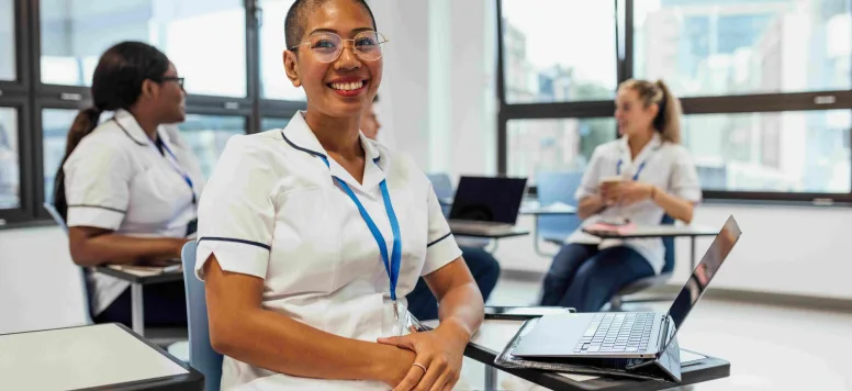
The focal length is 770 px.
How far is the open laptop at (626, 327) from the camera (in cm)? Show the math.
Edges: (512, 354), (740, 235)
True size ≈ 41.9 cm
Size in the image = √((740 - 512)² + (354 - 235)²) = 257 px
Depth = focal length · true size / size in the image = 770 · 41.9 / 257 = 125.5 cm
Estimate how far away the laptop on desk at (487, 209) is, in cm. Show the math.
Edges: (451, 205), (520, 205)
True size ≈ 30.5 cm
Size in the image = 520 - 451 = 69 px
Depth = focal length · true size / size in the image = 770 · 30.5 / 69 = 340.4 cm
